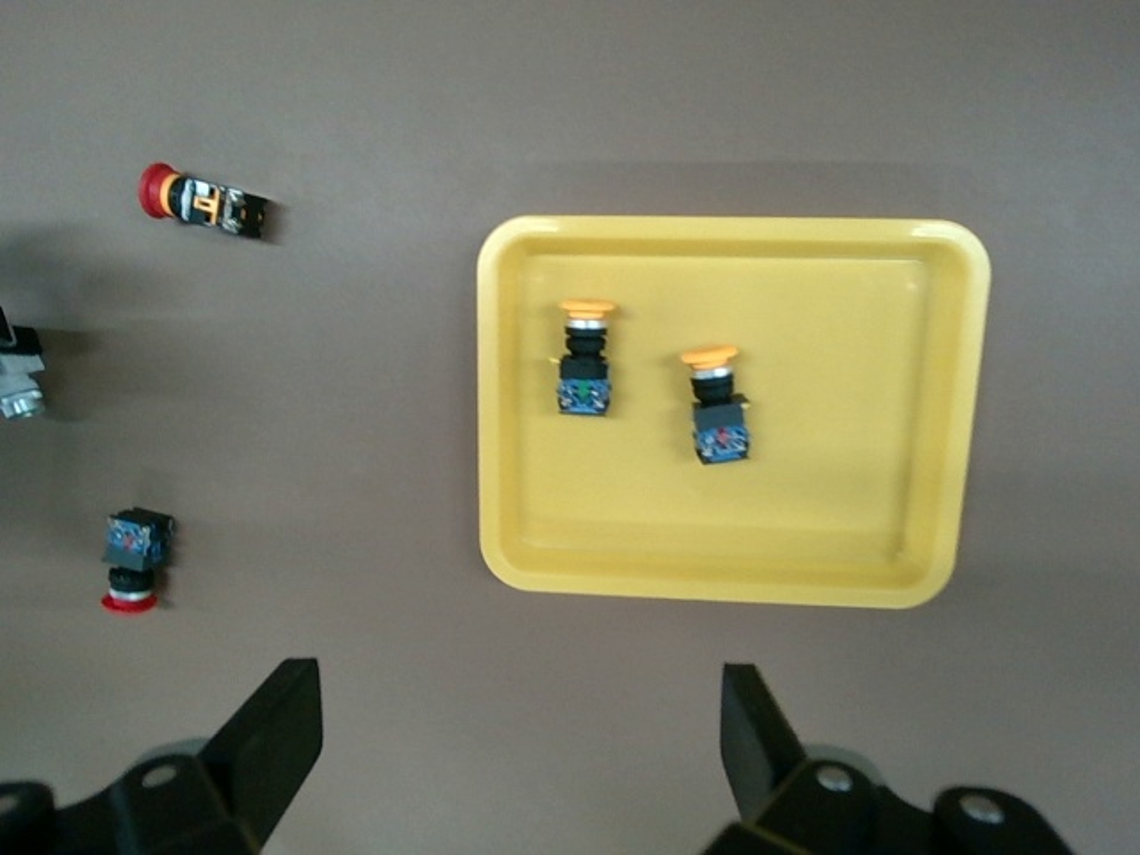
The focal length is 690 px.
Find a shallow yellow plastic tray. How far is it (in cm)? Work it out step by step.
Location: (852, 319)
Endpoints: (479, 400), (970, 416)
Apparent span = √((970 − 479)² + (416 − 400)²) = 491 px
Physical span ≈ 33.2 cm
Distance = focal length × physical span ÷ apparent span = 690 × 33.2 ÷ 491 = 46.7 cm
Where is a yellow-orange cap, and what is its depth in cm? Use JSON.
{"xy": [706, 357], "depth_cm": 46.1}
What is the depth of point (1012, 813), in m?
0.094
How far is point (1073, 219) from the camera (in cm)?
44.9
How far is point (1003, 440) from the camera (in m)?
0.480
